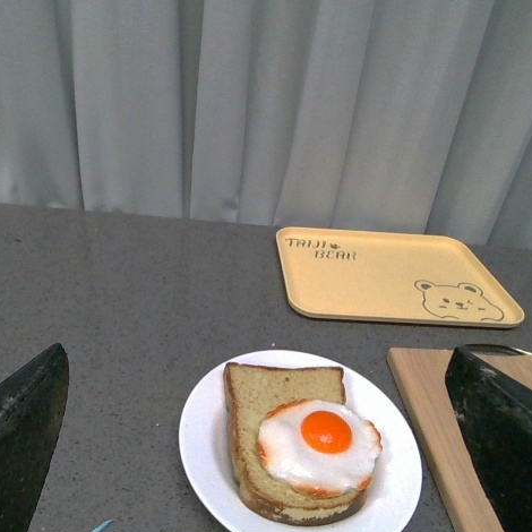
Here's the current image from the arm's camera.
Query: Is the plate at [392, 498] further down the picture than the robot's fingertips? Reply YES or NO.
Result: YES
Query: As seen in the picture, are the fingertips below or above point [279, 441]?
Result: above
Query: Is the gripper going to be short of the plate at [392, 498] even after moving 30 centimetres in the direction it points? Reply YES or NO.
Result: NO
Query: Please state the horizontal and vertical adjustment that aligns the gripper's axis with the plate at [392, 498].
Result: 12.6 centimetres to the right, then 24.1 centimetres down
